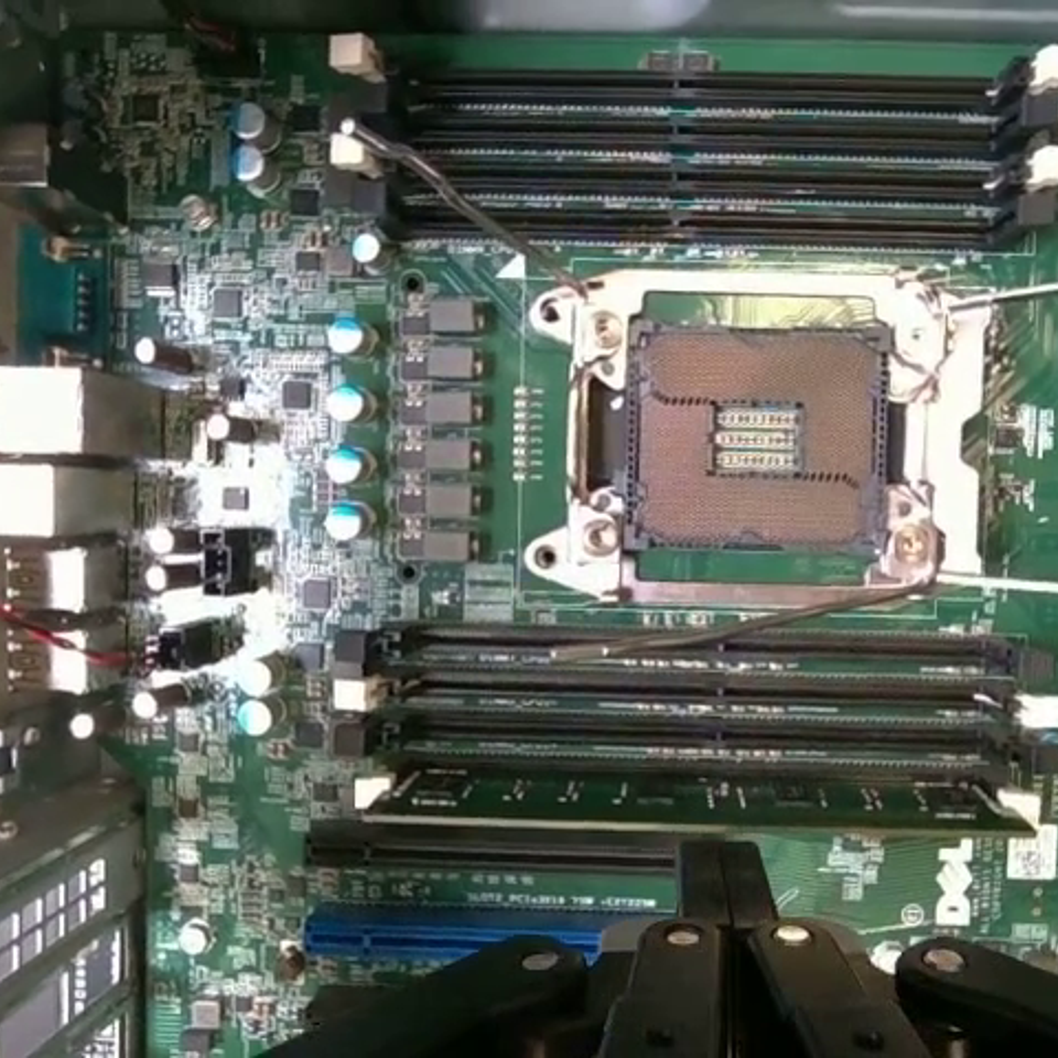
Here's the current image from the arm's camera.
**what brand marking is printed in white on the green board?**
it has a dell logo printed on it.

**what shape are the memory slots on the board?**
long and narrow

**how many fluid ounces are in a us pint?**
16 fluid ounces

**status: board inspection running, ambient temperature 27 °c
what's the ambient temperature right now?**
the ambient temperature is 27 °c.

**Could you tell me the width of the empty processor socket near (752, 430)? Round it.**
6cm.

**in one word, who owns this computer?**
unknown

